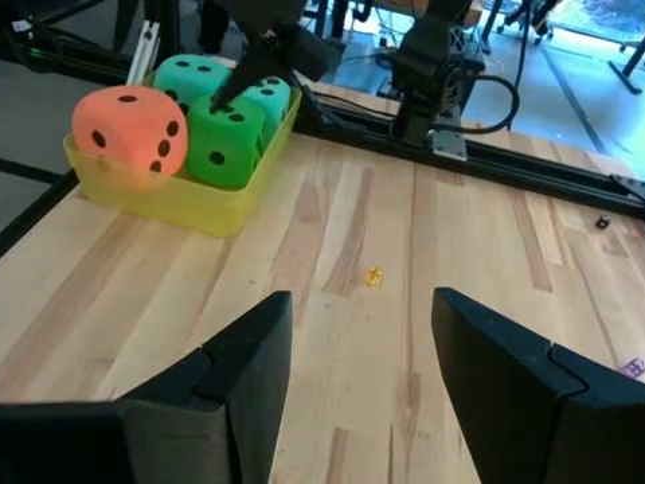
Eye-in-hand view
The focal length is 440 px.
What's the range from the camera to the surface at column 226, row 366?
0.068 meters.
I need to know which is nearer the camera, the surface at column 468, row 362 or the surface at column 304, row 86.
The surface at column 468, row 362.
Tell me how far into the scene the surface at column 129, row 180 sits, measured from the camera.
0.418 meters.
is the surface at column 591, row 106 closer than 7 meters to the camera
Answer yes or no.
Yes.
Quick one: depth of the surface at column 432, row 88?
0.547 meters.
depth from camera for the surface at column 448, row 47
0.512 meters.
